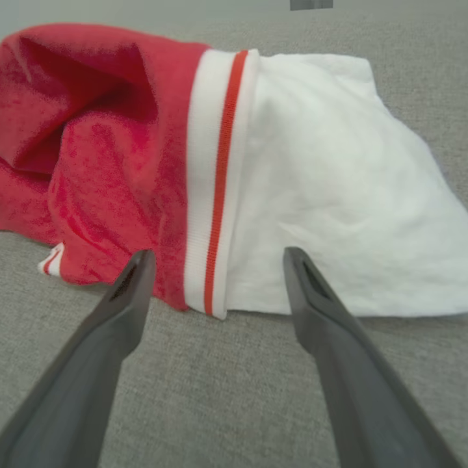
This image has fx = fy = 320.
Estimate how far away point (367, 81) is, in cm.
14.1
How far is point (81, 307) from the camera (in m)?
0.150
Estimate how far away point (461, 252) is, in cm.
9.1
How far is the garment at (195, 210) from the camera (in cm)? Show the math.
True size: about 9.4 cm
Edge pixels: (183, 308), (215, 51)
Size in the image = sqrt((215 - 183)^2 + (308 - 51)^2) = 259 px
Depth = focal length * true size / size in the image = 320 * 9.4 / 259 = 11.6 cm
